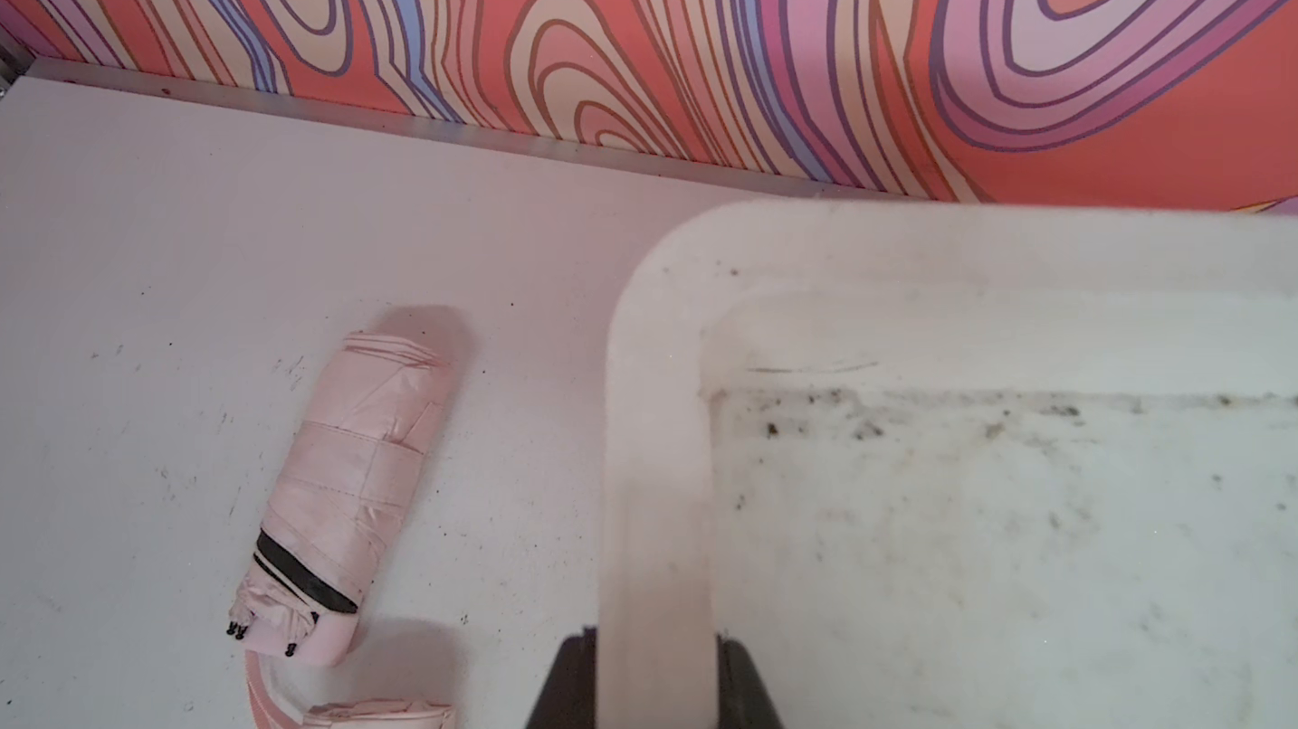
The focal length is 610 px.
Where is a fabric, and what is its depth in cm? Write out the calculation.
Position in the image: (375, 411)
Endpoints: (280, 474), (402, 524)
Size in pixels = sqrt((402 - 280)^2 + (524 - 474)^2) = 132 px
Physical size ≈ 6.5 cm
Distance = focal length * physical size / size in pixels = 610 * 6.5 / 132 = 30.0 cm
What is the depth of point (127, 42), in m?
0.457
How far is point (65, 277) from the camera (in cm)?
38.5
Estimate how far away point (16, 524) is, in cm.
32.5
